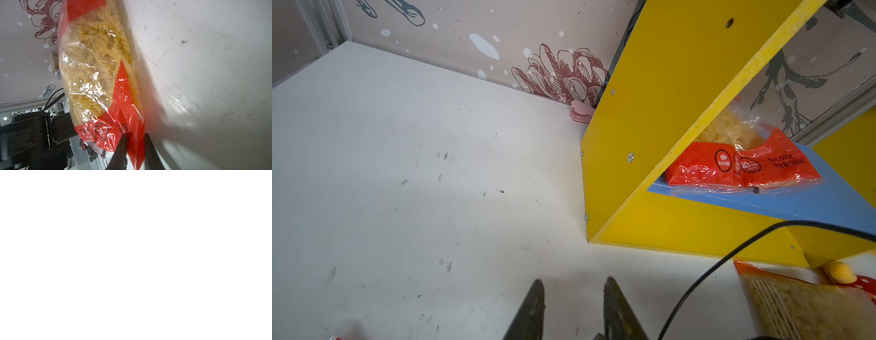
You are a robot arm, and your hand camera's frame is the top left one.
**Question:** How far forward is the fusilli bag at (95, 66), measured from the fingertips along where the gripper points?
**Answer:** 3.4 centimetres

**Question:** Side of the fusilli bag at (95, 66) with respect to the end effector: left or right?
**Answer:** Left

